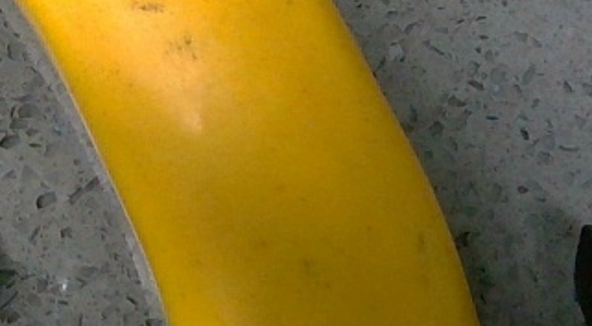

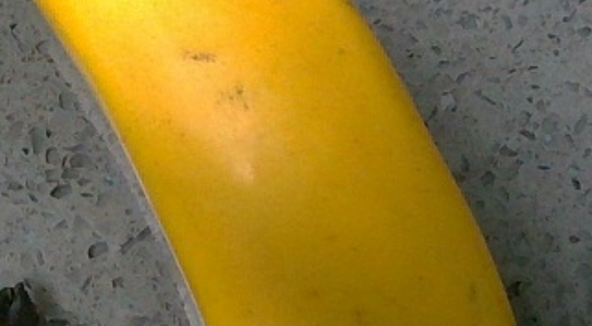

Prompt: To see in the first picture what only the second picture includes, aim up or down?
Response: up

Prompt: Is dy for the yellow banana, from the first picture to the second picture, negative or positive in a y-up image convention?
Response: negative

